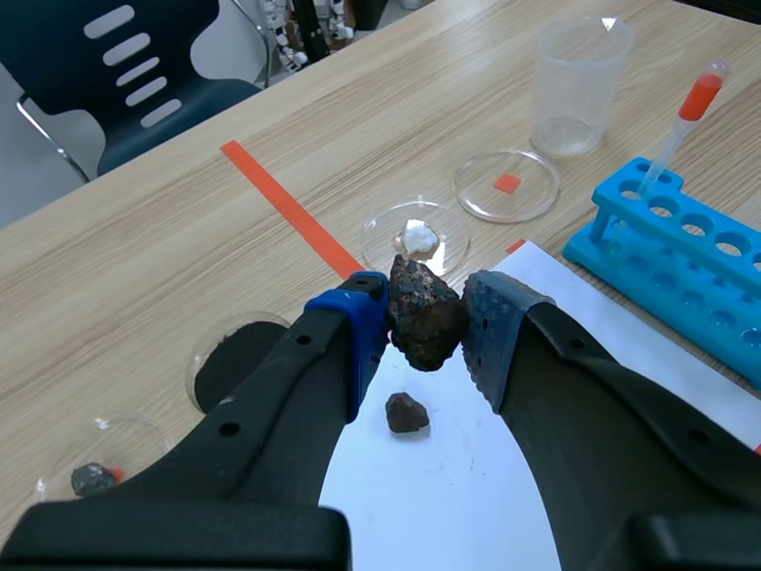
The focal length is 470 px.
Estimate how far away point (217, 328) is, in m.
0.374
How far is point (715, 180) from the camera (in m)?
0.397
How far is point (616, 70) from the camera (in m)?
0.369
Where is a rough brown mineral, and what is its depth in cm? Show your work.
Pixel: (426, 312)
Opposite edges: (390, 289), (455, 347)
Size in pixels = sqrt((455 - 390)^2 + (347 - 289)^2) = 87 px
Physical size: about 2.6 cm
Distance = focal length * physical size / size in pixels = 470 * 2.6 / 87 = 14.0 cm
